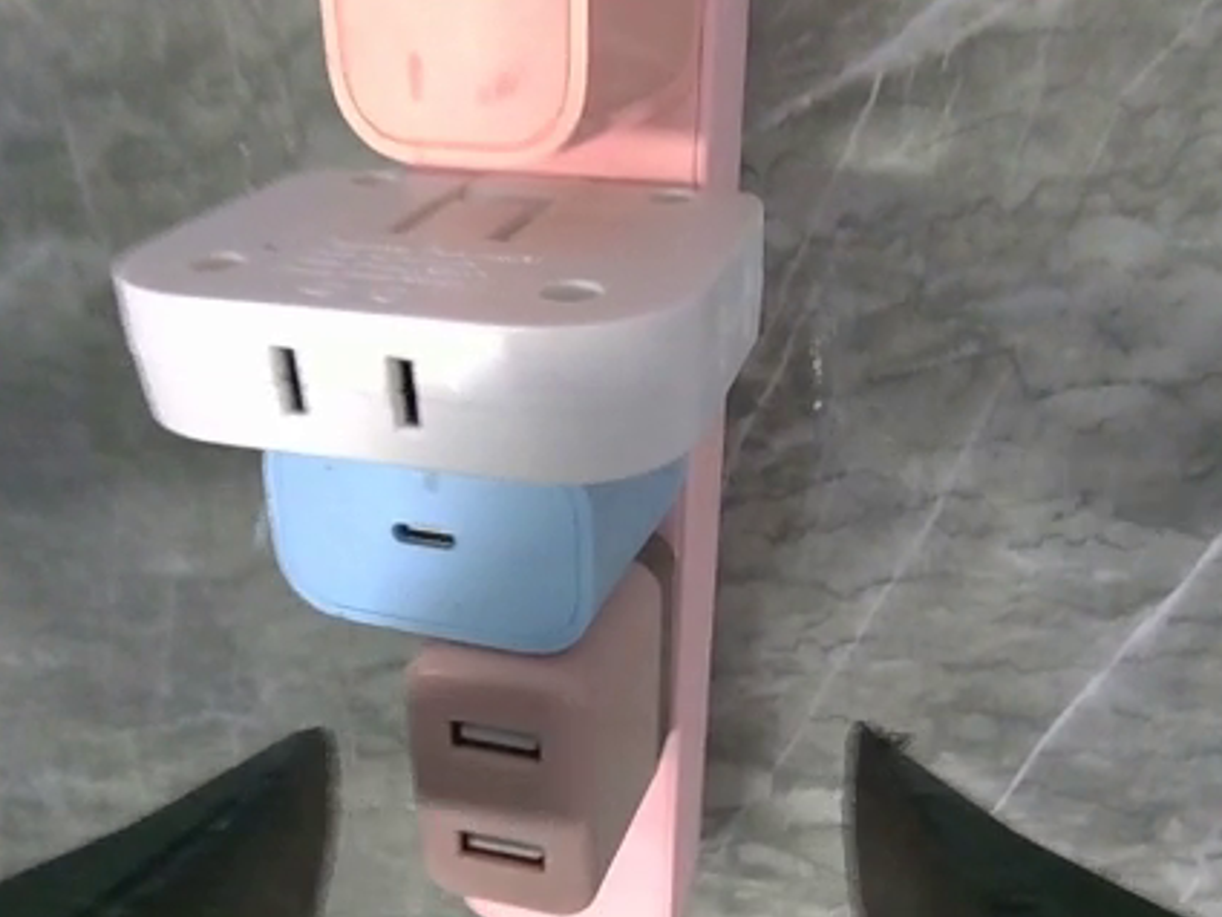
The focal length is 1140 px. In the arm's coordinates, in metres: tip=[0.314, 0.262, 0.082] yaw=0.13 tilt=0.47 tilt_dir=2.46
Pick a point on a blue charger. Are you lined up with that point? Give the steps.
Blue charger: pixel (430, 552)
Spot straight below the gripper: (583, 760)
Error right in the picture ≈ -0.017 m
Error up in the picture ≈ 0.029 m
Picture right, in the arm's axes = (cos(yaw), sin(yaw)) = (cos(0.13), sin(0.13)) = (0.992, 0.130)
Picture up, in the arm's axes = (-sin(yaw), cos(yaw)) = (-0.130, 0.992)
Move = error right * picture right + error up * picture up = -0.017 * (0.992, 0.130) + 0.029 * (-0.130, 0.992) = (-0.021, 0.027) m
New position = tip + move = (0.314, 0.262) + (-0.021, 0.027) = (0.293, 0.289) m
Distance to move = sqrt((-0.021)^2 + 0.027^2) = 0.034 m
Lined up (within 0.02 m)? 0.034 >= 0.02, so no
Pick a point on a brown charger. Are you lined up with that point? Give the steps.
Brown charger: pixel (514, 768)
Spot straight below the gripper: (583, 760)
Error right in the picture ≈ -0.007 m
Error up in the picture ≈ 0.001 m
Picture right, in the arm's axes = (cos(yaw), sin(yaw)) = (cos(0.13), sin(0.13)) = (0.992, 0.130)
Picture up, in the arm's axes = (-sin(yaw), cos(yaw)) = (-0.130, 0.992)
Move = error right * picture right + error up * picture up = -0.007 * (0.992, 0.130) + 0.001 * (-0.130, 0.992) = (-0.007, 0.000) m
New position = tip + move = (0.314, 0.262) + (-0.007, 0.000) = (0.307, 0.262) m
Distance to move = sqrt((-0.007)^2 + 0.000^2) = 0.007 m
Lined up (within 0.02 m)? 0.007 < 0.02, so yes
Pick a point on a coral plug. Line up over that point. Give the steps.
Coral plug: pixel (453, 36)
Spot straight below the gripper: (583, 760)
Error right in the picture ≈ -0.010 m
Error up in the picture ≈ 0.085 m
Picture right, in the arm's axes = (cos(yaw), sin(yaw)) = (cos(0.13), sin(0.13)) = (0.992, 0.130)
Picture up, in the arm's axes = (-sin(yaw), cos(yaw)) = (-0.130, 0.992)
Move = error right * picture right + error up * picture up = -0.010 * (0.992, 0.130) + 0.085 * (-0.130, 0.992) = (-0.021, 0.083) m
New position = tip + move = (0.314, 0.262) + (-0.021, 0.083) = (0.293, 0.345) m
Distance to move = sqrt((-0.021)^2 + 0.083^2) = 0.086 m
Lined up to begin with (within 0.02 m)? 0.086 >= 0.02, so no
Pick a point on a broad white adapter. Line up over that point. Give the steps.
Broad white adapter: pixel (436, 307)
Spot straight below the gripper: (583, 760)
Error right in the picture ≈ -0.008 m
Error up in the picture ≈ 0.063 m
Picture right, in the arm's axes = (cos(yaw), sin(yaw)) = (cos(0.13), sin(0.13)) = (0.992, 0.130)
Picture up, in the arm's axes = (-sin(yaw), cos(yaw)) = (-0.130, 0.992)
Move = error right * picture right + error up * picture up = -0.008 * (0.992, 0.130) + 0.063 * (-0.130, 0.992) = (-0.016, 0.061) m
New position = tip + move = (0.314, 0.262) + (-0.016, 0.061) = (0.298, 0.323) m
Distance to move = sqrt((-0.016)^2 + 0.061^2) = 0.063 m
Lined up to begin with (within 0.02 m)? 0.063 >= 0.02, so no
